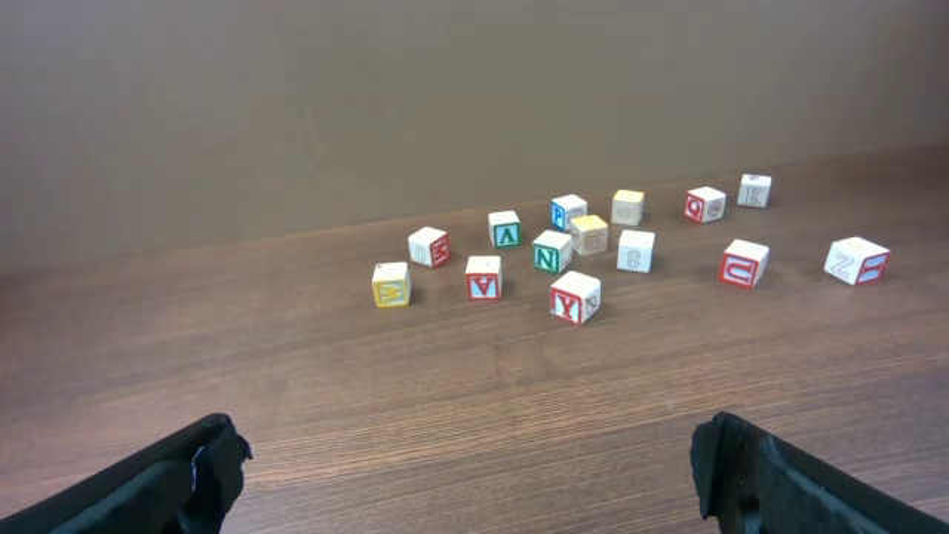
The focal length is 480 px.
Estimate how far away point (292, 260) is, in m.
0.540
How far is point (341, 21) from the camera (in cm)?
50.5
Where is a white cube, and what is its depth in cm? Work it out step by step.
Position in the image: (857, 258)
Endpoints: (849, 282), (865, 238)
Size in pixels = sqrt((865 - 849)^2 + (282 - 238)^2) = 47 px
Real size: about 4.2 cm
Distance = focal length * real size / size in pixels = 480 * 4.2 / 47 = 42.9 cm
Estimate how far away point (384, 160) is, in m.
0.584
